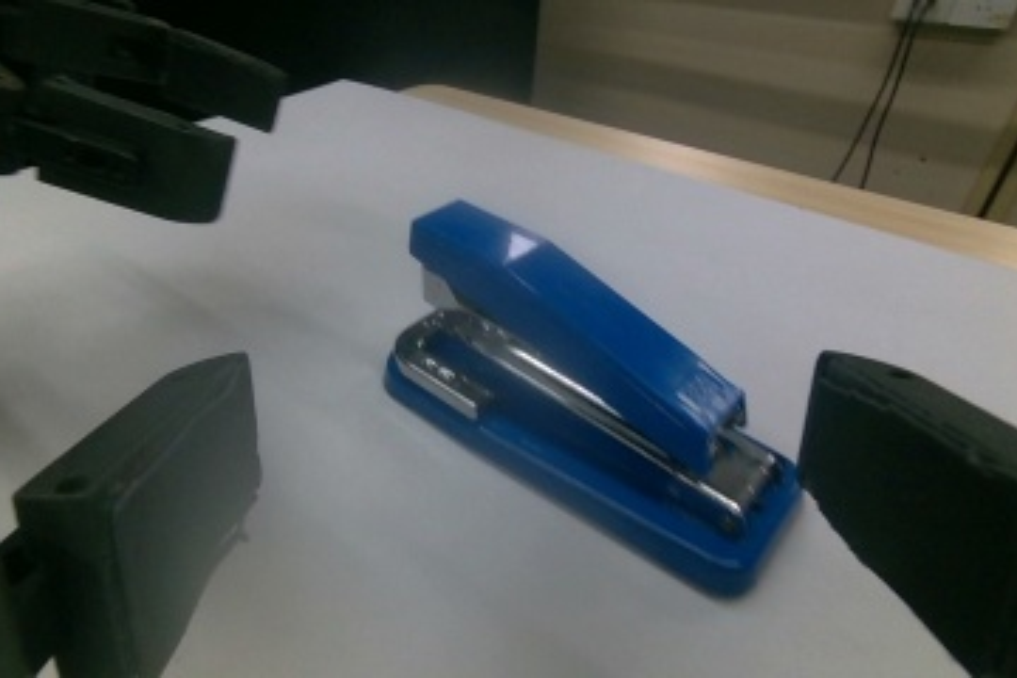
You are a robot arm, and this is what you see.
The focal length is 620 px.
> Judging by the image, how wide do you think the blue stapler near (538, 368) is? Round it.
0.06 meters
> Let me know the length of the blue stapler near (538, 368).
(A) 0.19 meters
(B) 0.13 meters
B
